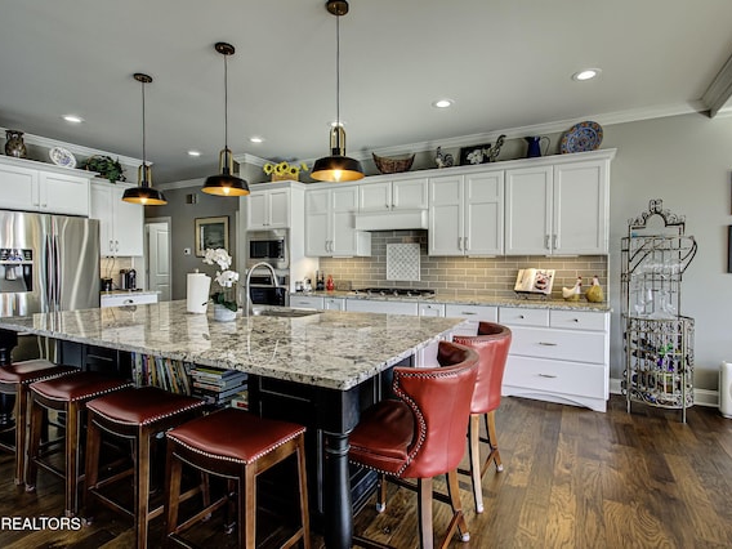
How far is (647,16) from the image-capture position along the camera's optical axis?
2.27 m

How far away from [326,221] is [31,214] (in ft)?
9.92

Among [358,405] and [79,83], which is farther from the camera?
[79,83]

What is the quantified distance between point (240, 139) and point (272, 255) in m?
1.43

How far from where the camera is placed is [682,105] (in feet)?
11.5

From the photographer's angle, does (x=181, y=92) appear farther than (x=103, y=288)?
No

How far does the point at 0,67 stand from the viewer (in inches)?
119

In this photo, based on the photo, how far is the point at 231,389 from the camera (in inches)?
83.8

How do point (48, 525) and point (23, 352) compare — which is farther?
point (23, 352)

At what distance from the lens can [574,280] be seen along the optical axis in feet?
13.2

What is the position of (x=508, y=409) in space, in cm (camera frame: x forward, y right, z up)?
(348, 126, -119)

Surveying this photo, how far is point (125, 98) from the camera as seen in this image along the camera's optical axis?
140 inches

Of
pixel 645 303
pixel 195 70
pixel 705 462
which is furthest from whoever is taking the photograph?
pixel 645 303

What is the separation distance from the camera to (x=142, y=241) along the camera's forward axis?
5.73 m

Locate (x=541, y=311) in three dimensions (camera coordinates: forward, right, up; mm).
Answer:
(3587, 1607, -335)

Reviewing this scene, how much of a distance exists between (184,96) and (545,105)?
319 centimetres

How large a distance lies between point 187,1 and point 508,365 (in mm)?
3667

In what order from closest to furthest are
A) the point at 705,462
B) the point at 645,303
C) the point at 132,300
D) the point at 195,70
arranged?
the point at 705,462 < the point at 195,70 < the point at 645,303 < the point at 132,300

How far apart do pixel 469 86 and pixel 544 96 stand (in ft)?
2.29

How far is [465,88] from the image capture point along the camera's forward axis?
3.26 m

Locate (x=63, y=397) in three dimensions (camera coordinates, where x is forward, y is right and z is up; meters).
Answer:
(2.00, -1.48, -0.61)

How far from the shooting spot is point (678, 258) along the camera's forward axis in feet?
11.7

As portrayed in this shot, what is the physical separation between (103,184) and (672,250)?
6472 millimetres
